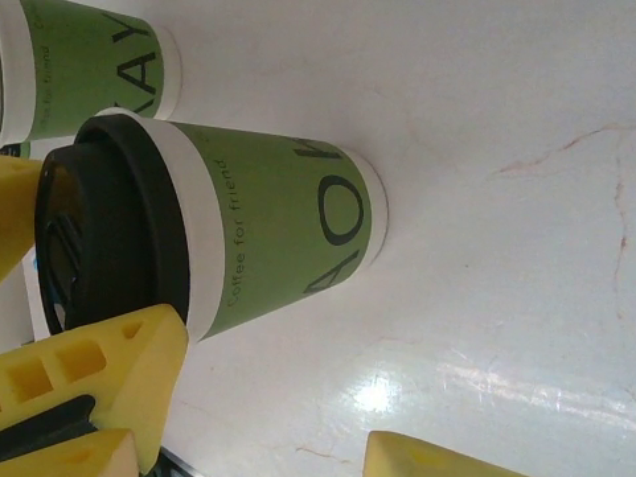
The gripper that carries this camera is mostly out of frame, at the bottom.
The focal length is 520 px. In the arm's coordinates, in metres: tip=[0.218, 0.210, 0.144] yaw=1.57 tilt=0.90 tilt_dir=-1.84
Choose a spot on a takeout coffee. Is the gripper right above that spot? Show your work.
Takeout coffee: at (259, 230)
Where the gripper would land: (555, 307)
Gap right in the image ≈ -0.059 m
Gap up in the image ≈ 0.026 m
Image right, in the arm's axes = (cos(yaw), sin(yaw)) = (cos(1.57), sin(1.57)) = (0.001, 1.000)
Image up, in the arm's axes = (-sin(yaw), cos(yaw)) = (-1.000, 0.001)
Move = gap right × image right + gap up × image up = -0.059 × (0.001, 1.000) + 0.026 × (-1.000, 0.001) = (-0.026, -0.059) m
Goal = tip + move = (0.218, 0.210) + (-0.026, -0.059) = (0.192, 0.151) m
Length of the move = √((-0.026)² + (-0.059)²) = 0.064 m
Lined up (within 0.02 m)? 0.064 ≥ 0.02, so no
